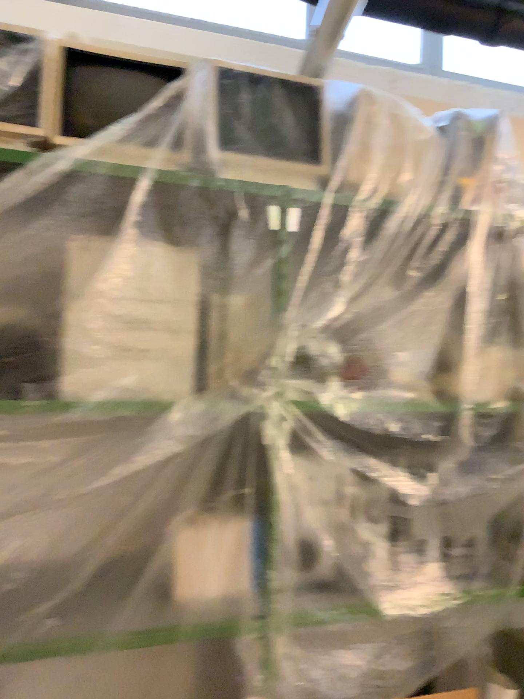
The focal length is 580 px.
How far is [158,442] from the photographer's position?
1.61 meters

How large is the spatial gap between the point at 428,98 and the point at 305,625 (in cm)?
215

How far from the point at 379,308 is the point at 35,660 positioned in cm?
139

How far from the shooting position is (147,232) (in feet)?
5.37

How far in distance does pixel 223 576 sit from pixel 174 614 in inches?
7.8

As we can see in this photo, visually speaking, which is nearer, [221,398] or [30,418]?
[30,418]

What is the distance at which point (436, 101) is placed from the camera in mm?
2506

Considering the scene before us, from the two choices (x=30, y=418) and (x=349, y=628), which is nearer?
(x=30, y=418)

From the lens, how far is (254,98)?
1.89 meters

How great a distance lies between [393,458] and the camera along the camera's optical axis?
5.94ft

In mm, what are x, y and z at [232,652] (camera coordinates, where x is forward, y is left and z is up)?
(1672, 83, -892)

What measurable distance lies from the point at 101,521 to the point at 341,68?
226cm

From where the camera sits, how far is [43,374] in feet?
5.25

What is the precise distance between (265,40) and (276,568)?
209 centimetres

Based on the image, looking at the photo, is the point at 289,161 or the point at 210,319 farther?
the point at 289,161

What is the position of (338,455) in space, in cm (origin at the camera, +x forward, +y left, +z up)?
(181, -24, -35)

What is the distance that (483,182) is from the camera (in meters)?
1.97

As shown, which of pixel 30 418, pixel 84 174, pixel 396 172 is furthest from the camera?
pixel 396 172

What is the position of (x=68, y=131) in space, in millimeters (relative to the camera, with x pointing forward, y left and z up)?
(1656, 548, 599)

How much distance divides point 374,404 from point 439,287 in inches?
17.4

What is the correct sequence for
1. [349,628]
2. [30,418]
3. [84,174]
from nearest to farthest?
[30,418] < [84,174] < [349,628]

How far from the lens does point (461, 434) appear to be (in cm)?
184

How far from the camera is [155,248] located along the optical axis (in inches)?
65.2
